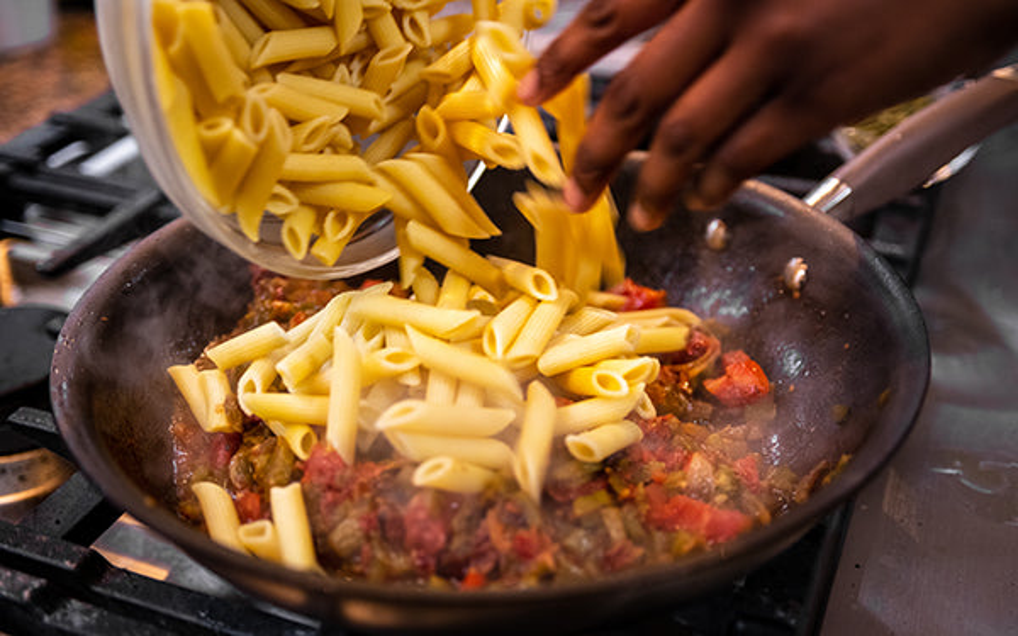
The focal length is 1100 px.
Question: Guess how far the pan rim is from the lens. Report lengths in centimeters. Number only.
Answer: 31.4

Question: So how far away from us is the chopped tomato at (694, 516) in this picture? Report lengths in centimeters. Number only.
Answer: 39.2

Question: Checking: how far is point (250, 307) from my camera right now? Report lengths in centimeters. Number only.
Answer: 50.0

Question: What is the direct line distance between the penne pasta at (445, 419) and point (250, 307)? Report lengths in centimeters. Number only.
Answer: 15.3

Question: How far is the red tomato piece at (738, 380) from where the picture was taken? Report lengths in centimeters. Number only.
Answer: 46.8

Question: Depth estimate for the penne pasta at (445, 419), please. Report lengths in centimeters. Number only.
Answer: 38.7

